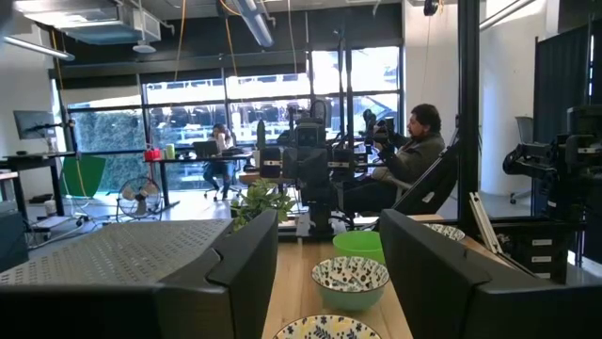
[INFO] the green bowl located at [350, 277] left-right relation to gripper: right
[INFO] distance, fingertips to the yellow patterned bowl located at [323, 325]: 29.6 centimeters
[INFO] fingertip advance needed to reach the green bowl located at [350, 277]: 33.0 centimeters
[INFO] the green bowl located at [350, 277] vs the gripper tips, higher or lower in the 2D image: lower
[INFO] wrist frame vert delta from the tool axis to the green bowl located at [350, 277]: 28.9 centimeters down
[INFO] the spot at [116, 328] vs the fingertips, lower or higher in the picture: lower
